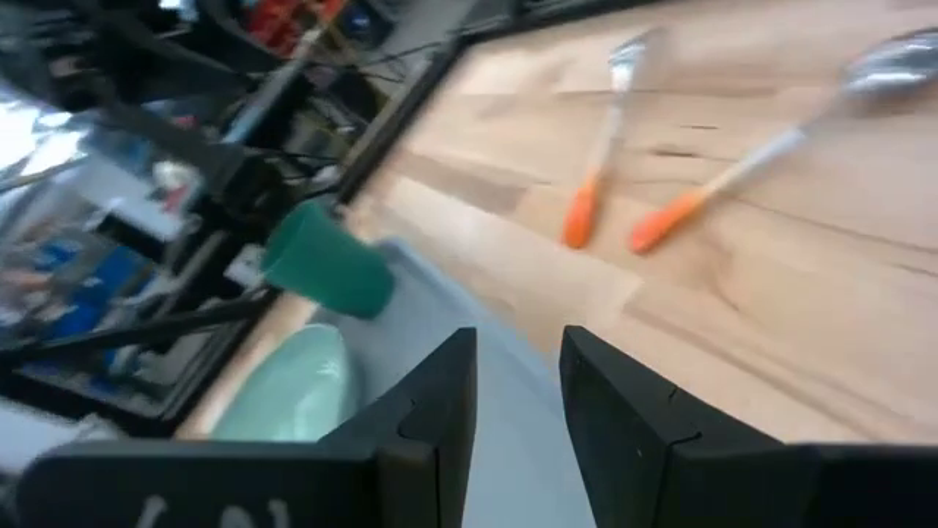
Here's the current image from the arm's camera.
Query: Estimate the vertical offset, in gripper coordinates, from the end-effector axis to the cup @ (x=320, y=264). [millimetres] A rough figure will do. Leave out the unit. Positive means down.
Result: 83
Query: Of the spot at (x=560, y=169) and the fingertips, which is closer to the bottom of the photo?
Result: the fingertips
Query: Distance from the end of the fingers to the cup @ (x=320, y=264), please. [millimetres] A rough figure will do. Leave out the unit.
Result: 323
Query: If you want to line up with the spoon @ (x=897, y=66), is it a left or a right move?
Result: right
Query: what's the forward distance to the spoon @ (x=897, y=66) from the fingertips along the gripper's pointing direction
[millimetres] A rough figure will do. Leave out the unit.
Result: 135
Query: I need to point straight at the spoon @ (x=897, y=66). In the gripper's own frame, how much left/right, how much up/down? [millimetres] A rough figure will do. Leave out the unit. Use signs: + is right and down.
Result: [180, -66]
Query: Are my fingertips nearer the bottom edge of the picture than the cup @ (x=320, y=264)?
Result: yes
